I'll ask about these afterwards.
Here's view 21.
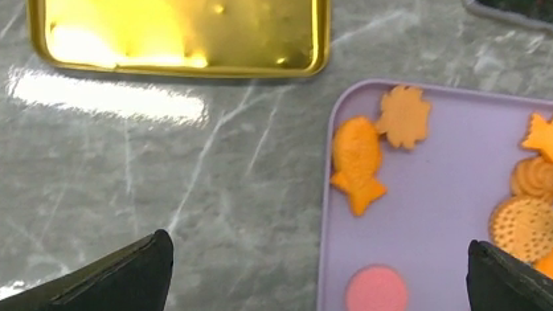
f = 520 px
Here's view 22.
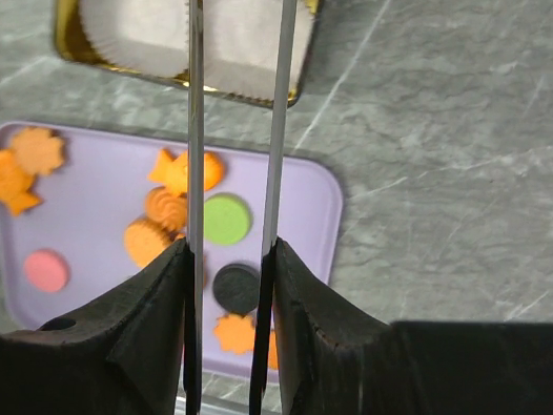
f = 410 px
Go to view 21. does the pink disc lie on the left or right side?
right
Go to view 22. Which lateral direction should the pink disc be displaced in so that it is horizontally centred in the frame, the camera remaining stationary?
right
